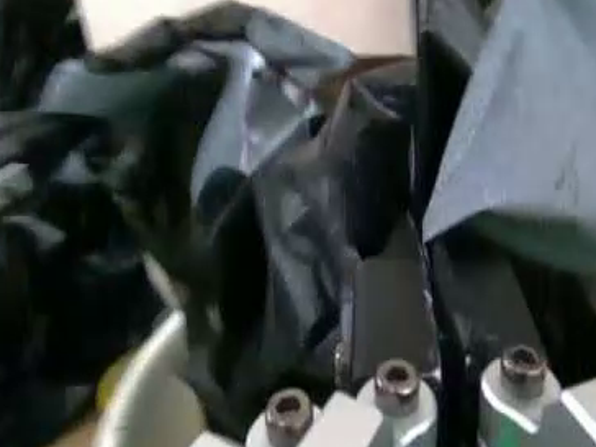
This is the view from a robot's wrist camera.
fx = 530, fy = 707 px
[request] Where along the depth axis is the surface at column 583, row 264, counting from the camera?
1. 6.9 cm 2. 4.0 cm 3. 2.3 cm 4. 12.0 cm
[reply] 4. 12.0 cm
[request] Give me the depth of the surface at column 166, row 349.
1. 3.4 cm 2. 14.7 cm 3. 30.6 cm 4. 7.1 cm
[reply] 3. 30.6 cm
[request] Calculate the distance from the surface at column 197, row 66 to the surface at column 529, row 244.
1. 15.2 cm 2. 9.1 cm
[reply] 1. 15.2 cm
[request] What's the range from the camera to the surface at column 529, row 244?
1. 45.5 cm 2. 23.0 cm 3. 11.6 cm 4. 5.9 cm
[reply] 3. 11.6 cm
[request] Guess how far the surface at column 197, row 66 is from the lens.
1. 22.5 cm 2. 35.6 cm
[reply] 1. 22.5 cm
